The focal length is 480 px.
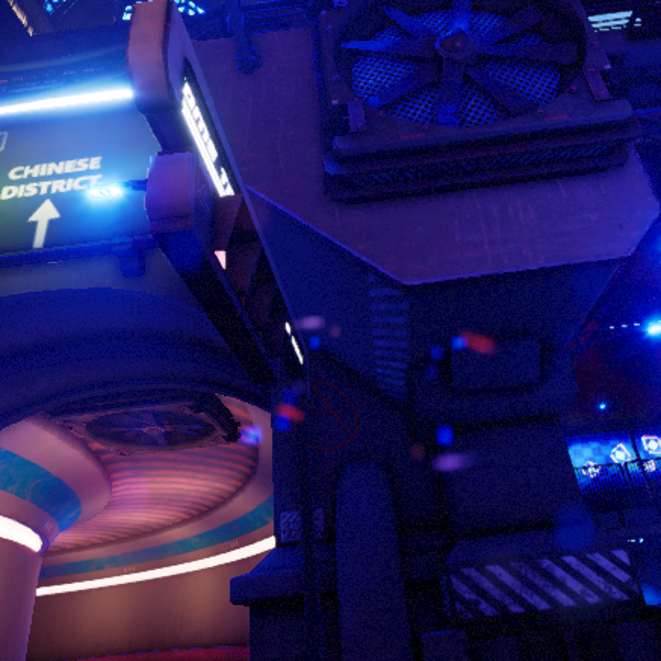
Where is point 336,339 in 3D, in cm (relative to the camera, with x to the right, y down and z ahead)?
(17, 25, 1072)

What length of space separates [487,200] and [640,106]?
5.98m

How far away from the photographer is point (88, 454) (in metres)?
23.6

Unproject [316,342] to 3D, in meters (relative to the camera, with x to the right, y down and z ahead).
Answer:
(-0.29, 0.35, 11.92)

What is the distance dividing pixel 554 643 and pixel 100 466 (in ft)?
80.6

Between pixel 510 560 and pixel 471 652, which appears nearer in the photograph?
pixel 471 652

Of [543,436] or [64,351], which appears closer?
[543,436]

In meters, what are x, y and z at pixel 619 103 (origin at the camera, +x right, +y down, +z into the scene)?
(3.93, -3.04, 6.62)

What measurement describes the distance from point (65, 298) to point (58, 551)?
4667 centimetres

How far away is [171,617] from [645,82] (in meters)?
50.6

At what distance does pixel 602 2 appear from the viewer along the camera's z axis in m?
10.4

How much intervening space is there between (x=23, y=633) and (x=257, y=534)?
51.0 ft

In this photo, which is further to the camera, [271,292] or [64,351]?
[64,351]

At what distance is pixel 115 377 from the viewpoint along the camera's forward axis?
17.8 meters

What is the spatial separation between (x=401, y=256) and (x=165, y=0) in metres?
4.12

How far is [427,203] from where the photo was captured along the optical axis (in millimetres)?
7445

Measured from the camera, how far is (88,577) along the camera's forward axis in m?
50.0

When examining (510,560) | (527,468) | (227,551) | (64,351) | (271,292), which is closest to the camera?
(271,292)

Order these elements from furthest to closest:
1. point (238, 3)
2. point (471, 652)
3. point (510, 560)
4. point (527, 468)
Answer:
point (238, 3), point (527, 468), point (510, 560), point (471, 652)

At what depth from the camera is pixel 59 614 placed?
49511mm

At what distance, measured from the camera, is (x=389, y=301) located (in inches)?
299

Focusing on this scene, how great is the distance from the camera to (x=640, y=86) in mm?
10026

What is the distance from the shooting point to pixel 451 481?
8.28 metres
